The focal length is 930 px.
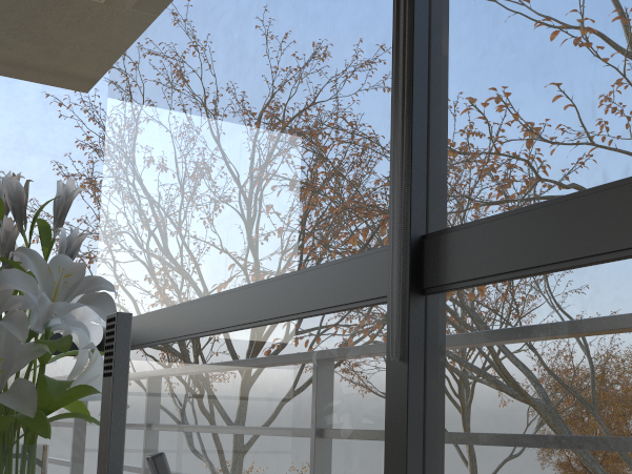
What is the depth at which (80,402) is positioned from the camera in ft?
6.44

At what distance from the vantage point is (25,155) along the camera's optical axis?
581 cm

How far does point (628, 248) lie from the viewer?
1061 mm

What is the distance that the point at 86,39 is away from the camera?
9133 mm

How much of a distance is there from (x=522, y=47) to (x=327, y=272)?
161cm

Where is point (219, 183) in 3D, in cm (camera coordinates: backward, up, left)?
(-410, 23, 42)

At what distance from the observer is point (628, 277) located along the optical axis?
2628 mm

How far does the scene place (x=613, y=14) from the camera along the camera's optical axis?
282cm

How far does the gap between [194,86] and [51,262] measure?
2839mm

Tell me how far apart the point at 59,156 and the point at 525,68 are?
11.6 ft

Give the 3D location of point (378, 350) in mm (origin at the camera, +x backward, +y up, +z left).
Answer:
(-4936, -606, -331)

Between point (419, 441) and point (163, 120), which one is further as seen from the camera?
point (163, 120)

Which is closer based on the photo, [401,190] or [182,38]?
[401,190]

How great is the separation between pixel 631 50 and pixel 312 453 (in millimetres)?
8066

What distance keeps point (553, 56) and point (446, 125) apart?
1.93 m

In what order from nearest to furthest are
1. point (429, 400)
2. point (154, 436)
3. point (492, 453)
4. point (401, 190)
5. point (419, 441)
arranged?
point (419, 441) → point (401, 190) → point (492, 453) → point (429, 400) → point (154, 436)

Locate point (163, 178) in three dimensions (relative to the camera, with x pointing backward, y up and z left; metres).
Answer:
(-4.57, 0.28, 0.74)

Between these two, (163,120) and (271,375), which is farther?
(163,120)

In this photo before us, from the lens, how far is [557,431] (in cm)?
1161

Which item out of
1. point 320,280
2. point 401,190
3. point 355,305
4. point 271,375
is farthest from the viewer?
point 271,375

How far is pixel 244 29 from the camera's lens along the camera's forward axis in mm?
4214

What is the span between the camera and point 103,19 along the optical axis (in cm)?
922

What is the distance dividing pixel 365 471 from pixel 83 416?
1490 millimetres
